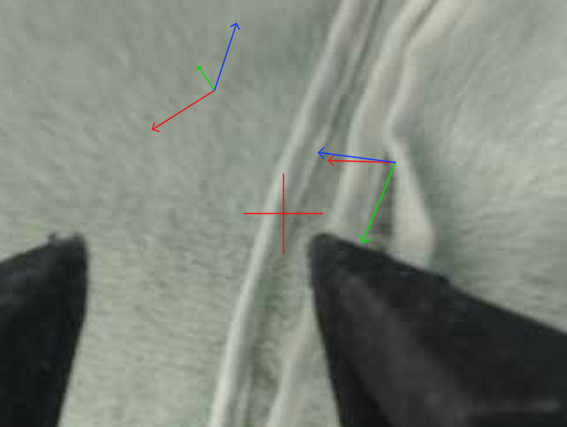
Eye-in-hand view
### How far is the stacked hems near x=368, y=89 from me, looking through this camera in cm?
21.7

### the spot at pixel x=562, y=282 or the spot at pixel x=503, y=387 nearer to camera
spot at pixel x=503, y=387

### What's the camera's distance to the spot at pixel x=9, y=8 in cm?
23.9

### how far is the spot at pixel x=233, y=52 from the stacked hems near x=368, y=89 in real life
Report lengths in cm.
3.1

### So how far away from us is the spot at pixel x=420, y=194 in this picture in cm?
21.5

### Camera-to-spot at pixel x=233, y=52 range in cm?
23.1

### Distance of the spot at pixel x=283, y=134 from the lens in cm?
22.7

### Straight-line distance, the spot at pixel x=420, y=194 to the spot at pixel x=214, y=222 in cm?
4.3

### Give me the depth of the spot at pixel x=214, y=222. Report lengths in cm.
23.1

